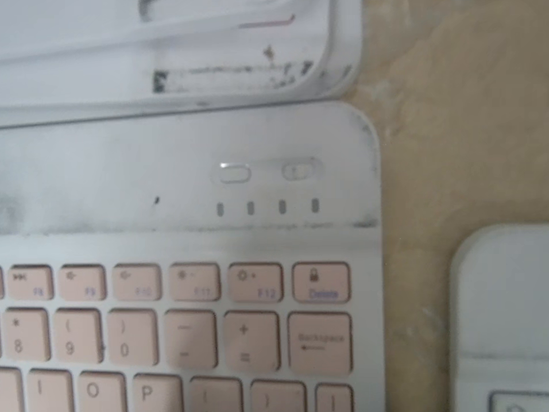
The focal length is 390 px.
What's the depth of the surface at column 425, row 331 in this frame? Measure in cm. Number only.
9.9
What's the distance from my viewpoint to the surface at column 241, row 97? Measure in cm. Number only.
9.7
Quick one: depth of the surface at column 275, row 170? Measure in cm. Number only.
10.2
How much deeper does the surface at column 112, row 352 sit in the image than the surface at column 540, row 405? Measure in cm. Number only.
2.1
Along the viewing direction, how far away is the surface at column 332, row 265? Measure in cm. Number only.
10.1
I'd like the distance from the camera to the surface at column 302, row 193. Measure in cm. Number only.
10.1
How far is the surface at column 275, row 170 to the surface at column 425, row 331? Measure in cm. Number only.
5.6
